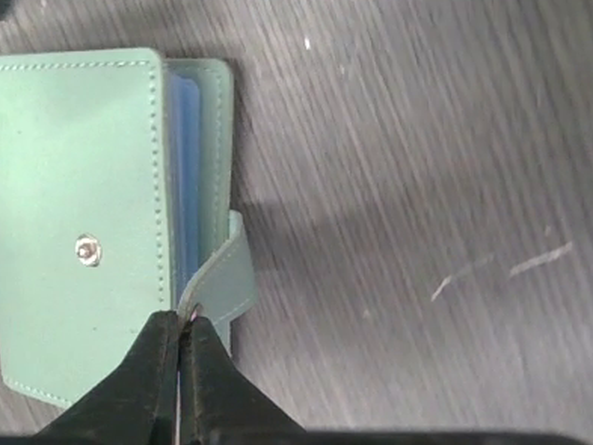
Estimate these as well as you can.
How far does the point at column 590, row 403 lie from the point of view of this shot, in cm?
around 19.5 cm
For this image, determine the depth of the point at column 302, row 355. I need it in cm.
around 20.3 cm
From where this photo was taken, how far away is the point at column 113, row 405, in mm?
around 87 mm
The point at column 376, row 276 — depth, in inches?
around 7.7 in
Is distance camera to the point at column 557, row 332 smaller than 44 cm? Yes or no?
yes
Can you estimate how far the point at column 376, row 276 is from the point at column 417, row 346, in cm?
around 2.4 cm
